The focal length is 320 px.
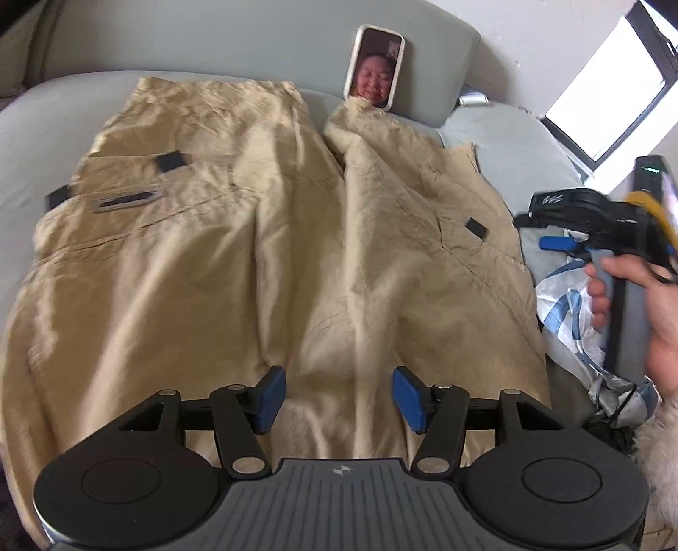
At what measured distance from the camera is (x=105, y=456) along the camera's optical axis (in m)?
0.05

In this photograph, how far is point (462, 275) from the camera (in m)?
0.27

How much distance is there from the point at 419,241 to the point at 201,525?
10.23 inches

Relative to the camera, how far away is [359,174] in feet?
0.87

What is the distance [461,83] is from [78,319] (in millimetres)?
668

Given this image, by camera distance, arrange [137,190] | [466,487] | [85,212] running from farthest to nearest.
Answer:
[137,190] → [85,212] → [466,487]

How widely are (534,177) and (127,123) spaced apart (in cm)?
56.7

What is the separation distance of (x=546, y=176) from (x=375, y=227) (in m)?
0.38

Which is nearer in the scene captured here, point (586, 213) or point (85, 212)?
point (85, 212)

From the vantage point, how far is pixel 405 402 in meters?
0.11

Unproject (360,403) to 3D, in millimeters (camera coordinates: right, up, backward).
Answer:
(8, -58, -160)

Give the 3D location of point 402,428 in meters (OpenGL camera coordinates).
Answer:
(0.032, -0.076, -0.164)

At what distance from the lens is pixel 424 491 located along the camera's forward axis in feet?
0.16

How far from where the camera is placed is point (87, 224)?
0.554 ft

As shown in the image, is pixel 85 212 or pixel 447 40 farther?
pixel 447 40

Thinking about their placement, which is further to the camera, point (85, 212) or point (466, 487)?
point (85, 212)

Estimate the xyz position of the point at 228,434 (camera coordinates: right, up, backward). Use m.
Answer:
(-0.029, -0.035, -0.069)

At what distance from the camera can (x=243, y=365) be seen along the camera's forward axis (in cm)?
16.4

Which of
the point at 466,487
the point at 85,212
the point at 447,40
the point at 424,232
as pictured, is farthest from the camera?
the point at 447,40

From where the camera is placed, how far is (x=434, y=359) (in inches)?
8.22

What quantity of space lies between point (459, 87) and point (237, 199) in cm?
51.8

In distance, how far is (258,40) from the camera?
0.39m

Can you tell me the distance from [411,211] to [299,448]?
0.735ft
